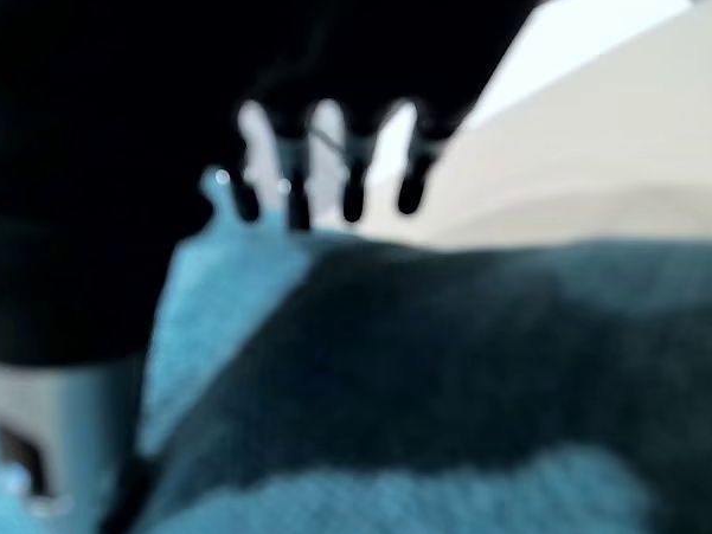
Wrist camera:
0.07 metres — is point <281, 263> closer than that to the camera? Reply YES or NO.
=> NO
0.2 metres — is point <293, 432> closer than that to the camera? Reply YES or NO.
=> YES
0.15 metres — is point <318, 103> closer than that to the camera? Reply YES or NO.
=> YES
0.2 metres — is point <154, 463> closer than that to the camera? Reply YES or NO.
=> YES
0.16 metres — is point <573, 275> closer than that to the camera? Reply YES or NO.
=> YES
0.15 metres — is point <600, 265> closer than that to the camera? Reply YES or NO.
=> YES
